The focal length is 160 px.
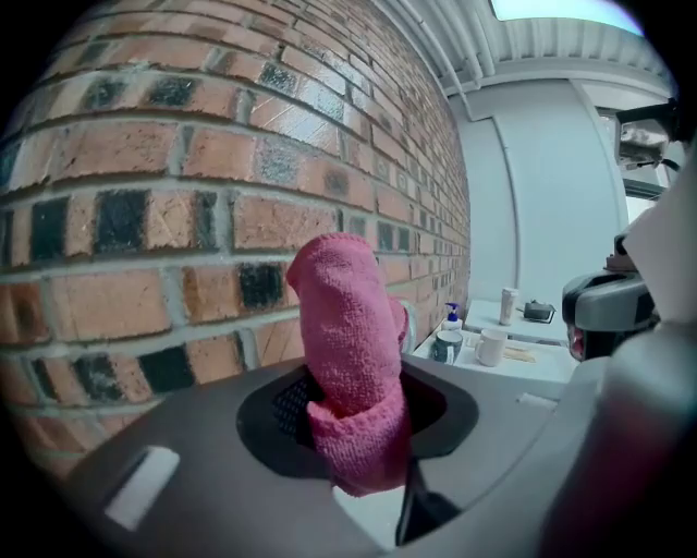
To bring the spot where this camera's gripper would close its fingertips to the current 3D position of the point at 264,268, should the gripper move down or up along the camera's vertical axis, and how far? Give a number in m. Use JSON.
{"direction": "up", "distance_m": 0.060}

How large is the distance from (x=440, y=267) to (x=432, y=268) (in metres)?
0.09

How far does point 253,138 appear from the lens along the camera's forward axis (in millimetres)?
112

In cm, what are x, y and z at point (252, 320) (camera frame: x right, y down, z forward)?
(-8.9, 4.1, 13.5)

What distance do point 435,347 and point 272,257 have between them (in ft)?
1.54

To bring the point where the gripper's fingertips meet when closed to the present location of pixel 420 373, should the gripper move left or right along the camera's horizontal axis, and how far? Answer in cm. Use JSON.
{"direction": "right", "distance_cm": 2.8}

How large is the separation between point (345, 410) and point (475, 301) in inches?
55.60

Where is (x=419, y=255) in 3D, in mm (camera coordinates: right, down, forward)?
(172, -50, 383)

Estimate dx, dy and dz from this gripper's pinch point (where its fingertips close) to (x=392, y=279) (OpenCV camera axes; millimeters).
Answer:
(72, -47, 189)

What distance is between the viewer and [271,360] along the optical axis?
0.15 m

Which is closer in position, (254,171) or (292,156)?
(254,171)

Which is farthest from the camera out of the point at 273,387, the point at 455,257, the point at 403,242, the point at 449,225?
the point at 455,257

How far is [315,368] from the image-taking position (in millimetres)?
71

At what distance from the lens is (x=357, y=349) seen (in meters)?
0.07

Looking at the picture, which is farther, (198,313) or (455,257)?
(455,257)

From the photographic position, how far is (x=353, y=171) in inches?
8.01

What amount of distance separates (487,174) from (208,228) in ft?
5.42

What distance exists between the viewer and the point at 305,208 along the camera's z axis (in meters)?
0.16

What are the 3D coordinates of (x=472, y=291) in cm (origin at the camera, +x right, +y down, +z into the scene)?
(99.0, 12.5, 115.0)

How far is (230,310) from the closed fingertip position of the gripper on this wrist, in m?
0.11

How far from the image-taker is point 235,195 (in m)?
0.11

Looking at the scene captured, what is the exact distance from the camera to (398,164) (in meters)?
0.28

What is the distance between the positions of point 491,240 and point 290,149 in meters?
1.45

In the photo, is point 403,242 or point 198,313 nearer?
point 198,313

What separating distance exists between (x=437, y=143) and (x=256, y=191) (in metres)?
0.71

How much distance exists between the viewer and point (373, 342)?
68 mm

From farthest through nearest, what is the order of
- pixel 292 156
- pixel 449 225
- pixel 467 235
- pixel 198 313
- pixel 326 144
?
pixel 467 235
pixel 449 225
pixel 326 144
pixel 292 156
pixel 198 313
